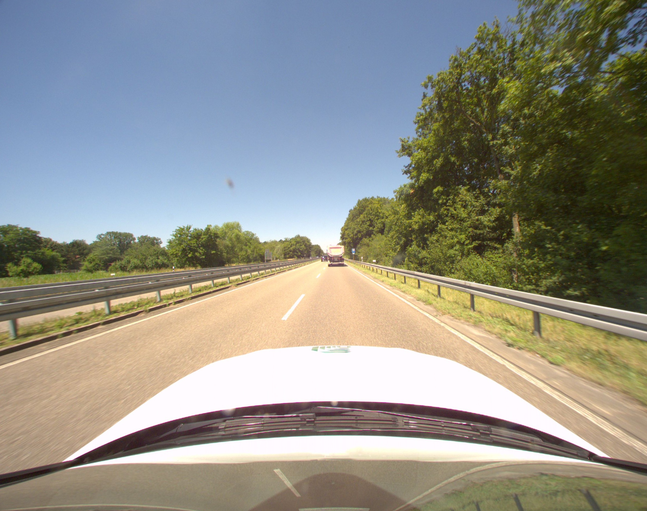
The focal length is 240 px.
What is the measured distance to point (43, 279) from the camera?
1925 centimetres

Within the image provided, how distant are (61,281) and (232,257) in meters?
40.9

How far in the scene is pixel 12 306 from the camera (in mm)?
4633

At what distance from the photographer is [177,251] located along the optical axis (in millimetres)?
38480

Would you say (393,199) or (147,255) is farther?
(147,255)

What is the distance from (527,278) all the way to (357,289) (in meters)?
6.14

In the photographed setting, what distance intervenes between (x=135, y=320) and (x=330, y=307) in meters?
5.05

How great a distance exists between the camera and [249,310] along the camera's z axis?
280 inches

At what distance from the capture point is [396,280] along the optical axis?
514 inches

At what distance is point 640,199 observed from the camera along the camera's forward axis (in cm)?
513

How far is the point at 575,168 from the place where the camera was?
663 cm

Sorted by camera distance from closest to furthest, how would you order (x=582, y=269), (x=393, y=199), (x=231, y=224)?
(x=582, y=269)
(x=393, y=199)
(x=231, y=224)

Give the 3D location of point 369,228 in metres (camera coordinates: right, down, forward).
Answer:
(8.11, -4.90, 47.24)

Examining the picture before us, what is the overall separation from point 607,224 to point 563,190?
1921 millimetres

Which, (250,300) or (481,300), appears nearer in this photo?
(481,300)

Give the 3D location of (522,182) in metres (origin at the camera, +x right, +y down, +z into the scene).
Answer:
(6.68, -2.44, 8.33)

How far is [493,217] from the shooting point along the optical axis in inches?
477

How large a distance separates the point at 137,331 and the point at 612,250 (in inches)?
449

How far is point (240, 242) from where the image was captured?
198 feet

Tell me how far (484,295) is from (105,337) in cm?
819

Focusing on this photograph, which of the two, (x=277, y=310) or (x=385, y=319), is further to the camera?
(x=277, y=310)

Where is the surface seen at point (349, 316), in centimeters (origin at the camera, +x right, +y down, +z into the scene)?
(53, 154, 604)

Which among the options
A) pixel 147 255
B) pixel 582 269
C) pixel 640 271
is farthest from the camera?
pixel 147 255
